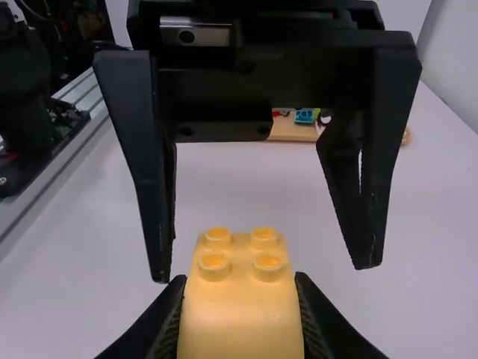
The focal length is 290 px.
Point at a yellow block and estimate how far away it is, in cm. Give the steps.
Location: (241, 310)
Edges: (184, 293), (296, 293)
Apparent span = 296 - 184 = 112 px
Actual span ~ 3.0 cm
Depth = focal length * actual span / apparent span = 290 * 3.0 / 112 = 7.8 cm
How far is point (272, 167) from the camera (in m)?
0.442
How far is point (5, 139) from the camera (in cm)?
36.8
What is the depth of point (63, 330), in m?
0.259
